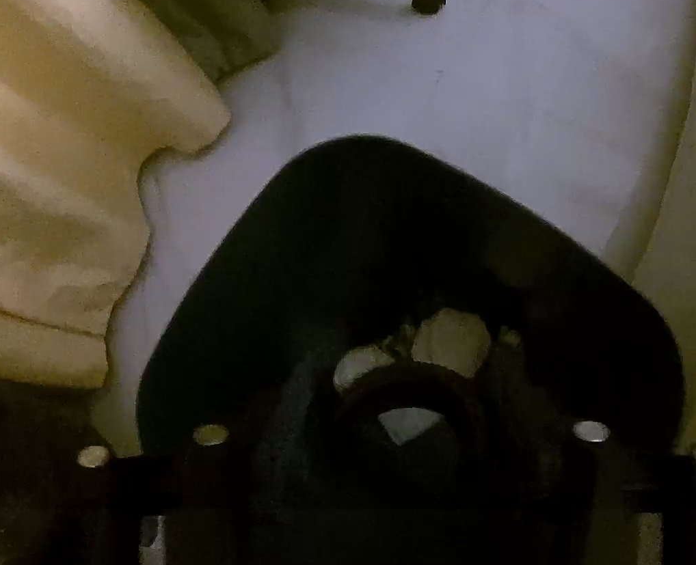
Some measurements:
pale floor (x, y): 470,54
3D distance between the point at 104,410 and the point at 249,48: 24.5 in
